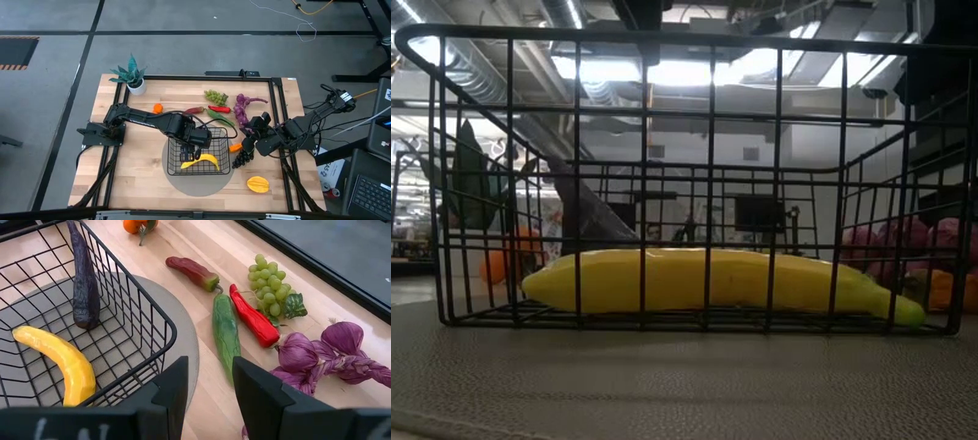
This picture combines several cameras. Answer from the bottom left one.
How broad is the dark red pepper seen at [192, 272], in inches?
1.3 inches
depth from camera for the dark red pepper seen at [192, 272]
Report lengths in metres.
0.381 metres
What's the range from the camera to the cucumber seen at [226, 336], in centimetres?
30.2 centimetres
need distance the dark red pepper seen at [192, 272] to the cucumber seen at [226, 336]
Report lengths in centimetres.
15.4 centimetres
